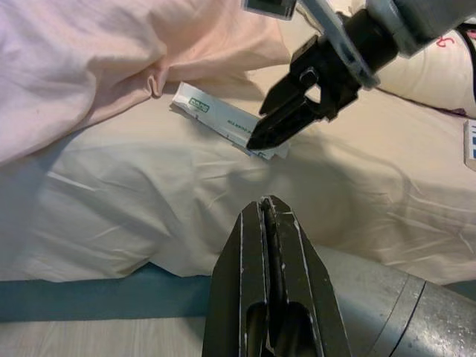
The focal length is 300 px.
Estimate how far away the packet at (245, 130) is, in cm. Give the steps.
Physical size ≈ 15.7 cm
Edge pixels: (179, 86), (285, 157)
Apparent size = sqrt((285 - 179)^2 + (157 - 86)^2) = 128 px
Depth = focal length * physical size / apparent size = 300 * 15.7 / 128 = 36.8 cm
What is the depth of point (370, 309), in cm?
27.2
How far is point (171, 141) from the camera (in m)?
0.335
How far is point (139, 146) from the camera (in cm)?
32.4
